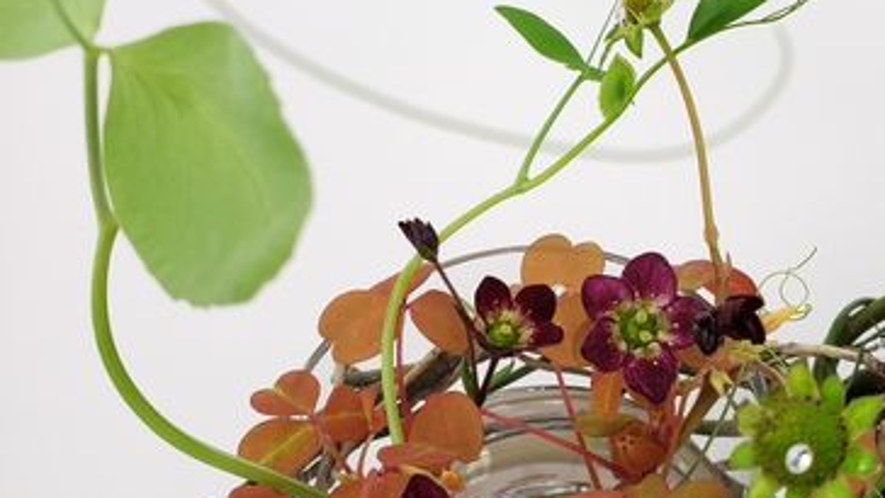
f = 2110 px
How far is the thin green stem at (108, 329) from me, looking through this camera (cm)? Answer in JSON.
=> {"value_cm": 21.7}
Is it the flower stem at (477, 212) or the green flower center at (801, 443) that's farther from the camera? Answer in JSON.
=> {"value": "flower stem"}
